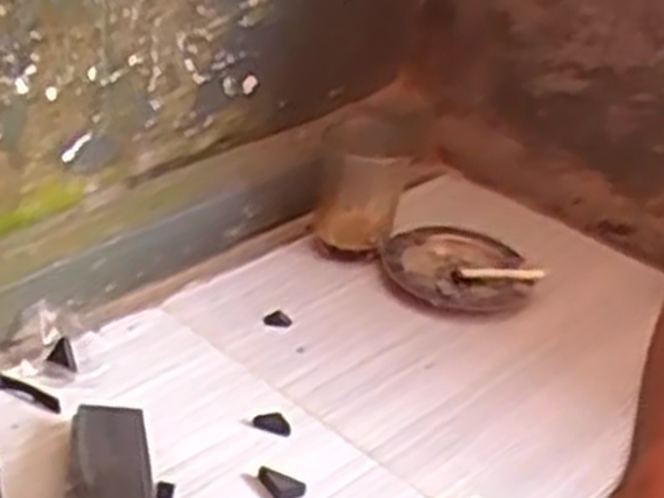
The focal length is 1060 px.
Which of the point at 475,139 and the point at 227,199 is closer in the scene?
the point at 227,199

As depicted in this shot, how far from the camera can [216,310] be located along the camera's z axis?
2.543ft

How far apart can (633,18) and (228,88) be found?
1.053 feet

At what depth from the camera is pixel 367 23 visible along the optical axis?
3.069ft

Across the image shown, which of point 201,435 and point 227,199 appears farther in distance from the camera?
point 227,199

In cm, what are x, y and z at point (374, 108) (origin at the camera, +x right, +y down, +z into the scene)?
(4.0, -13.3, 100.8)

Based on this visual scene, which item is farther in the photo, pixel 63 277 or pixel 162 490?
pixel 63 277

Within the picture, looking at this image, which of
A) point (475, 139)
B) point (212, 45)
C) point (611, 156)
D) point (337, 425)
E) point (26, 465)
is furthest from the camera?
point (475, 139)

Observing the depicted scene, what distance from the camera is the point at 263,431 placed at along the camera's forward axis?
664mm

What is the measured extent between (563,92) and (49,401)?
515mm

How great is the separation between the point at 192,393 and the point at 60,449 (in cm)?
10.1

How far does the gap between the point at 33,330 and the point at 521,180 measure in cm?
48.7

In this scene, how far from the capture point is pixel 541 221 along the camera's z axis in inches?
37.24

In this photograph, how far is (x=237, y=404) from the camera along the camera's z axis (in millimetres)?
686

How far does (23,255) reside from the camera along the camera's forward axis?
726 mm

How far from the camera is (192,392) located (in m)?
0.689

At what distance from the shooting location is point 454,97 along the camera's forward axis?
99.5cm

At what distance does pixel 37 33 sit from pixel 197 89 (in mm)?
164

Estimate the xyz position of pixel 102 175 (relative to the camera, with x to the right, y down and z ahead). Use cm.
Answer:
(-16.9, -5.5, 77.4)

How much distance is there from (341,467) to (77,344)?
201 mm

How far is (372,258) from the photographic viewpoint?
0.844m

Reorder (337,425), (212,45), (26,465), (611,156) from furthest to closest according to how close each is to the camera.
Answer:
(611,156)
(212,45)
(337,425)
(26,465)

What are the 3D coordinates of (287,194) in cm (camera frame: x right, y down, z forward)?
(-3.7, -4.5, 87.7)
